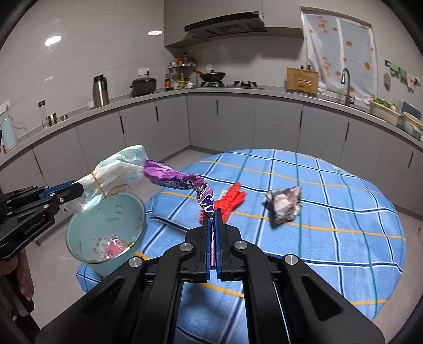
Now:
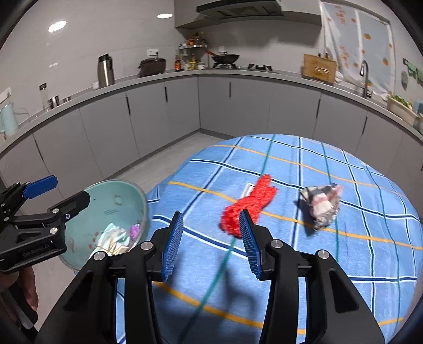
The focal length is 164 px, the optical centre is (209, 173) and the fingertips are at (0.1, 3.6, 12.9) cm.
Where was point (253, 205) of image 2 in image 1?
[225, 205]
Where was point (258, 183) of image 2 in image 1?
[229, 189]
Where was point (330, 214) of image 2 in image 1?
[288, 209]
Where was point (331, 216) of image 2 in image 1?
[290, 211]
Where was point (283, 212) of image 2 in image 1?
[252, 211]
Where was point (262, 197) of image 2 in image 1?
[233, 199]
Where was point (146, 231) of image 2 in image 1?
[143, 234]
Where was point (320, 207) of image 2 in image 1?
[279, 204]
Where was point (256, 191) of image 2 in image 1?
[228, 195]
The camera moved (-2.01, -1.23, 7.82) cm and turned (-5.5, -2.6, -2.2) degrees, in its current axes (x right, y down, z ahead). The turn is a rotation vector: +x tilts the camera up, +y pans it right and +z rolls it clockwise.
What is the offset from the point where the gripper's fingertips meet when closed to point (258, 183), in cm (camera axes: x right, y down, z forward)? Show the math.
In image 1: (229, 189)
Lens distortion: small
Corrected for the turn = (229, 189) rotated by (5.5, 2.6, 2.2) degrees = (236, 174)
Shift in x = 236 - 258 = -22 px
Pixels from centre = 236 - 209 = 27 px
Depth = (focal length * move right - pixels from centre * move ahead) / shift = (164 * (-2.01) - 27 * 7.82) / (-22) = (-329.64 - 211.14) / (-22) = -540.78 / (-22) = 24.6 cm
Right of the camera = (x - centre x) * depth / focal length = (258 - 209) * 24.6 / 164 = 7.4 cm
Down from the camera = (y - centre y) * depth / focal length = (183 - 173) * 24.6 / 164 = 1.5 cm
Offset = (right, down, depth) - fingertips = (7.4, 1.5, 24.6) - (0.1, 3.6, 12.9) = (7.3, -2.1, 11.7) cm
Between the fingers? no
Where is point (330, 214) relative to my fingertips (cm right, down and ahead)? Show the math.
In image 1: (288, 209)
Lens distortion: too large to triangulate
Depth: about 16.9 cm
Right of the camera: about 16.2 cm
Down from the camera: about 5.4 cm
Offset = (right, down, depth) - fingertips = (16.2, 5.4, 16.9) - (0.1, 3.6, 12.9) = (16.1, 1.8, 4.0) cm
Between the fingers? no
